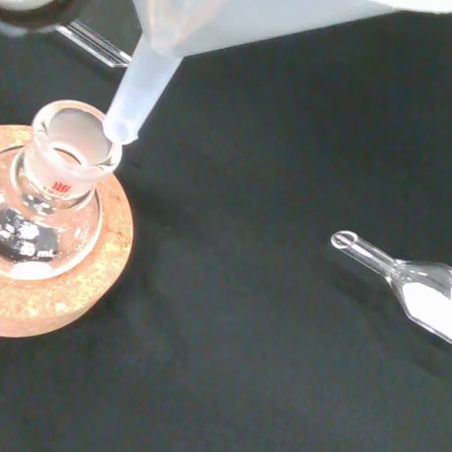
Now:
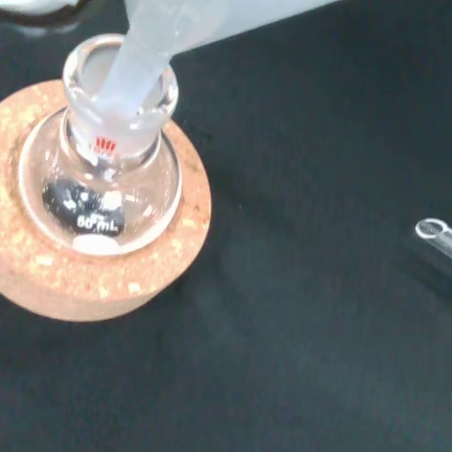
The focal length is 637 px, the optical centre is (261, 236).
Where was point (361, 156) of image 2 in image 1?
[282, 176]
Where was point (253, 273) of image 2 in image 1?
[179, 287]
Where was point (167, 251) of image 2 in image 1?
[92, 273]
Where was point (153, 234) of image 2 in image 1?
[78, 259]
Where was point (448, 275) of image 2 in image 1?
[363, 281]
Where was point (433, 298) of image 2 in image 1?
[349, 302]
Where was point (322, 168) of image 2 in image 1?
[245, 189]
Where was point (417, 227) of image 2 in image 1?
[332, 239]
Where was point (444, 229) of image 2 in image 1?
[355, 240]
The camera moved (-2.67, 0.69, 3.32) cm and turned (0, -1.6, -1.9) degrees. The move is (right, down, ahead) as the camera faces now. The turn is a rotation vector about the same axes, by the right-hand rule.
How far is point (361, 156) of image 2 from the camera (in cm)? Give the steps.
In image 1: (282, 176)
Lens distortion: small
With the camera's turn undone = (282, 176) rotated by (0, 1.6, 1.9) degrees = (302, 177)
Parallax in x = 302 − 361 = -59 px
Pixels from centre = 302 − 261 = 41 px
Depth = (focal length × move right − pixels from centre × move ahead) ÷ parallax = (637 × (-2.67) − 41 × 3.32) ÷ (-59) = (-1700.79 − 136.12) ÷ (-59) = -1836.91 ÷ (-59) = 31.1 cm
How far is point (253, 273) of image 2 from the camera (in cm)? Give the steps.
In image 1: (179, 287)
Lens distortion: small
With the camera's turn undone = (179, 287) rotated by (0, 1.6, 1.9) degrees = (195, 284)
Parallax in x = 195 − 253 = -58 px
Pixels from centre = 195 − 261 = -66 px
Depth = (focal length × move right − pixels from centre × move ahead) ÷ parallax = (637 × (-2.67) − (-66) × 3.32) ÷ (-58) = (-1700.79 − (-219.12)) ÷ (-58) = -1481.67 ÷ (-58) = 25.5 cm
